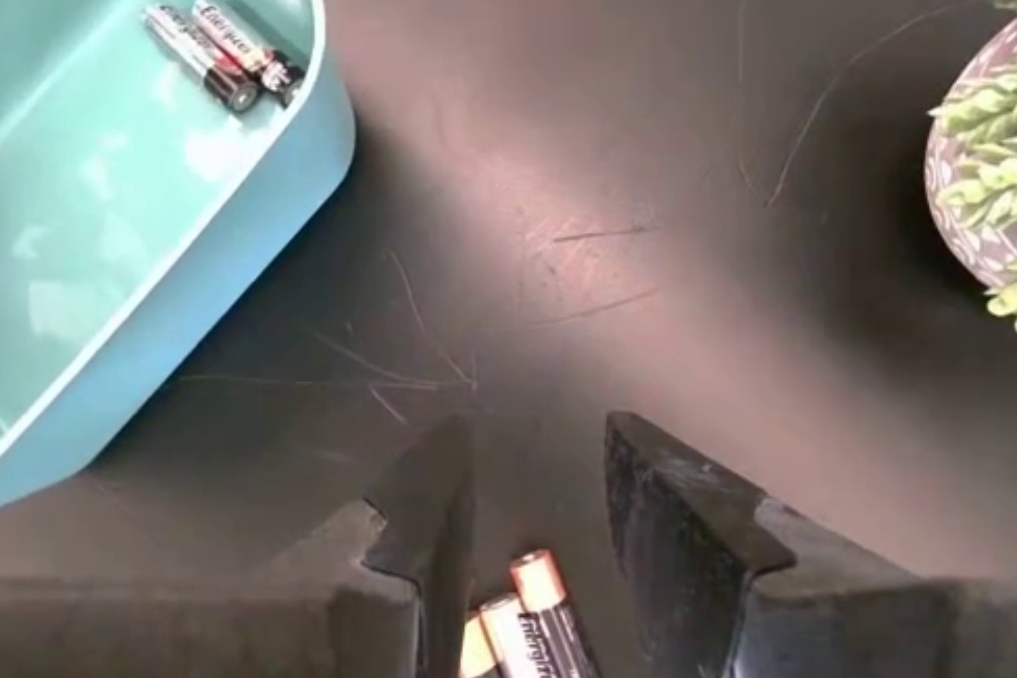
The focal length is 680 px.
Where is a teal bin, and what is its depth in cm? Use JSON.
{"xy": [48, 209], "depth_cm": 25.4}
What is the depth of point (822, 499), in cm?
21.7
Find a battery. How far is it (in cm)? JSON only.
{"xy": [174, 30], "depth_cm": 24.1}
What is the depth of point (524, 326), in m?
0.233
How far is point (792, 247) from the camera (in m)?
0.225
